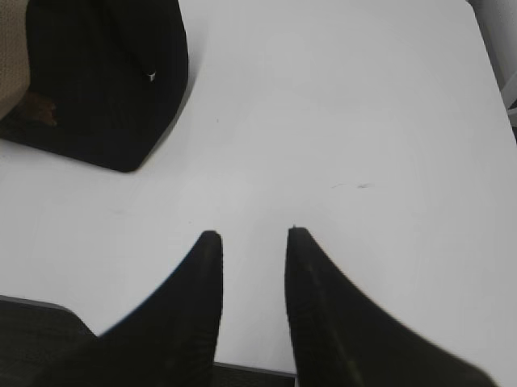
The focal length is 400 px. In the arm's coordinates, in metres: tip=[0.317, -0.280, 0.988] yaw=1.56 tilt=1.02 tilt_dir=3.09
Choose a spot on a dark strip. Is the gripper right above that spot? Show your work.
Dark strip: pixel (251, 373)
Going straight down, the gripper lands at: (237, 376)
Gap right in the image ≈ 0.011 m
Gap up in the image ≈ 0.002 m
Image right, in the arm's axes = (cos(yaw), sin(yaw)) = (cos(1.56), sin(1.56)) = (0.011, 1.000)
Image up, in the arm's axes = (-sin(yaw), cos(yaw)) = (-1.000, 0.011)
Move = gap right · image right + gap up · image up = 0.011 · (0.011, 1.000) + 0.002 · (-1.000, 0.011) = (-0.002, 0.011) m
Goal = tip + move = (0.317, -0.280) + (-0.002, 0.011) = (0.315, -0.269) m
Distance to move = √((-0.002)² + 0.011²) = 0.011 m
Lined up (within 0.02 m)? 0.011 < 0.02, so yes
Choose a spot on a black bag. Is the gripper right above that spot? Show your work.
Black bag: pixel (106, 81)
Going straight down, the gripper lands at: (237, 376)
Gap right in the image ≈ -0.114 m
Gap up in the image ≈ 0.213 m
Image right, in the arm's axes = (cos(yaw), sin(yaw)) = (cos(1.56), sin(1.56)) = (0.011, 1.000)
Image up, in the arm's axes = (-sin(yaw), cos(yaw)) = (-1.000, 0.011)
Move = gap right · image right + gap up · image up = -0.114 · (0.011, 1.000) + 0.213 · (-1.000, 0.011) = (-0.214, -0.112) m
Goal = tip + move = (0.317, -0.280) + (-0.214, -0.112) = (0.103, -0.392) m
Distance to move = √((-0.214)² + (-0.112)²) = 0.242 m
Lined up (within 0.02 m)? 0.242 ≥ 0.02, so no
